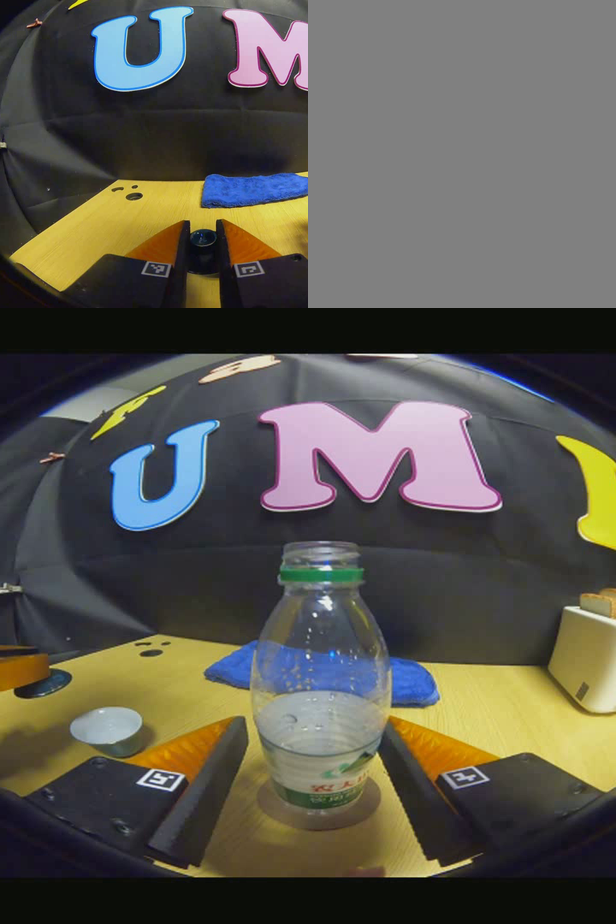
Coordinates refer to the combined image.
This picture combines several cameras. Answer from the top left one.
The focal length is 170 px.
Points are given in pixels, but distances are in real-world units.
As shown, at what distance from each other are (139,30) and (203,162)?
513mm

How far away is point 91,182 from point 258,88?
71.3 cm

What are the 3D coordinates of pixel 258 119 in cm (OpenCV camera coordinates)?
(28.2, -10.8, 37.0)

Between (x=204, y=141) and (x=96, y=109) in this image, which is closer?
(x=204, y=141)

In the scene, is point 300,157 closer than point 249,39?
No

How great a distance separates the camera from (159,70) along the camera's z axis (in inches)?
15.29

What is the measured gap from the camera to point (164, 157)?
1.734ft

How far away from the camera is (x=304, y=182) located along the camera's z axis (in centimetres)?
30.3

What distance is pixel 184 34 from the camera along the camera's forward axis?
0.333m

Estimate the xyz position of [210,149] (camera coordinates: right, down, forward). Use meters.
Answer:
(0.166, -0.015, 0.460)

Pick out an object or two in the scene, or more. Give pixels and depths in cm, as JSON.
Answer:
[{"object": "wooden table", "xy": [115, 225], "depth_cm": 35.4}, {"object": "blue cloth", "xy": [258, 190], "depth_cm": 36.8}, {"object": "dark blue teacup lid", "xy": [202, 239], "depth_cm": 11.7}]

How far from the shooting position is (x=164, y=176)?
57.6cm

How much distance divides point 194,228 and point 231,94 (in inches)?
15.19

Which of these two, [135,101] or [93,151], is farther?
[93,151]

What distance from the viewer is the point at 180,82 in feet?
1.302

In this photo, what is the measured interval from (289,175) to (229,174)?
0.201 m

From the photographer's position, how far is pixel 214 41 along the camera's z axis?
0.323 m

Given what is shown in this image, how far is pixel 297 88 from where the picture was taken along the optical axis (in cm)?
28.9
